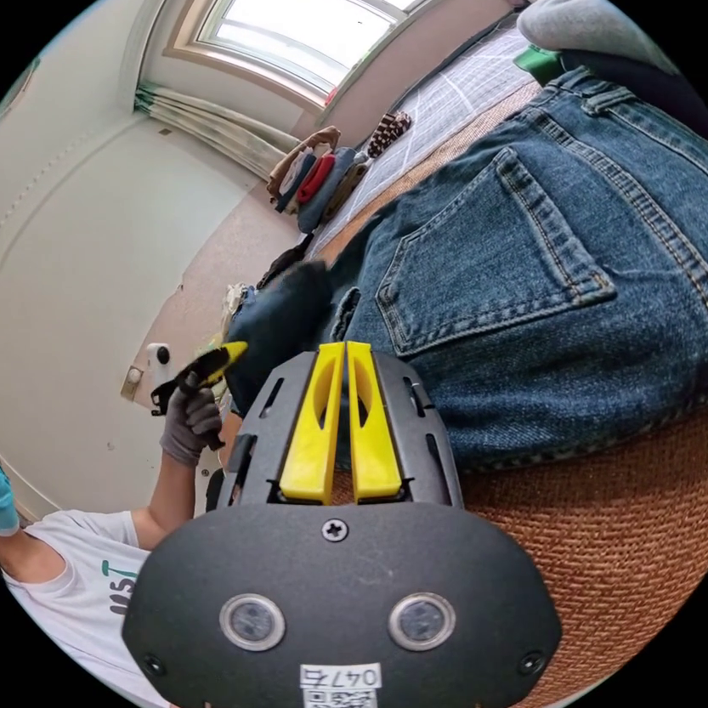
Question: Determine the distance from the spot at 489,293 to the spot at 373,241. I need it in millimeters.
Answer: 297 mm

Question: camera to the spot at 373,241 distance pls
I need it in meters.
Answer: 0.427 m

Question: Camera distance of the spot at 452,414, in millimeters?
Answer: 178 mm

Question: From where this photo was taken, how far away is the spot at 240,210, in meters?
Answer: 2.518 m

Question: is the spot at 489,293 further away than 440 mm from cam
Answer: no

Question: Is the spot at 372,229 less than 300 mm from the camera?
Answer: no

